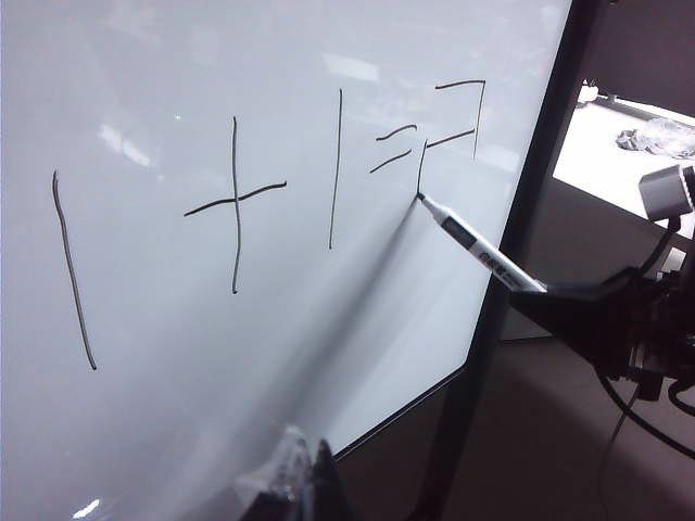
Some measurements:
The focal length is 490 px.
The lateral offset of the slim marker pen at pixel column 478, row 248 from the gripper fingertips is 0.10 metres to the right.
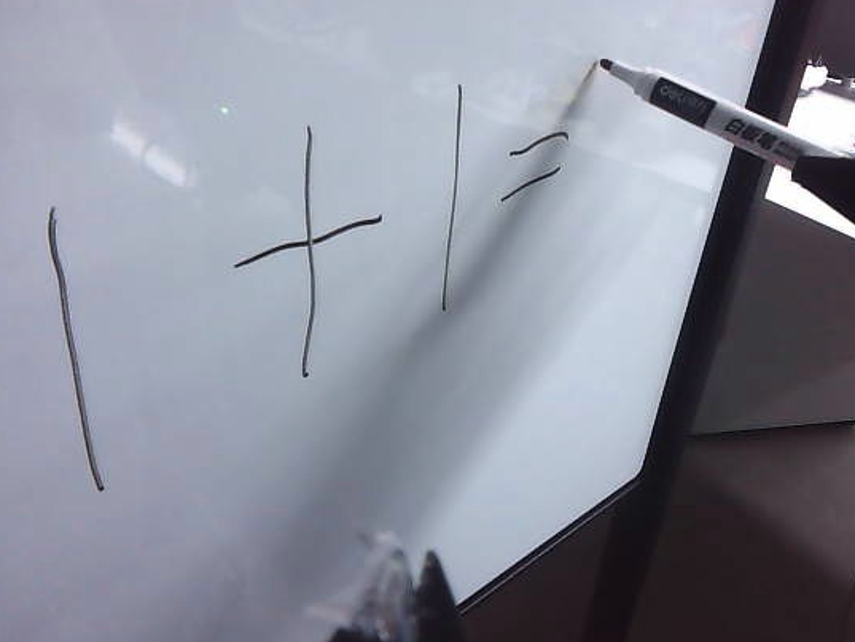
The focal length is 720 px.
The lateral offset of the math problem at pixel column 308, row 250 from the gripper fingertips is 0.06 metres to the left.
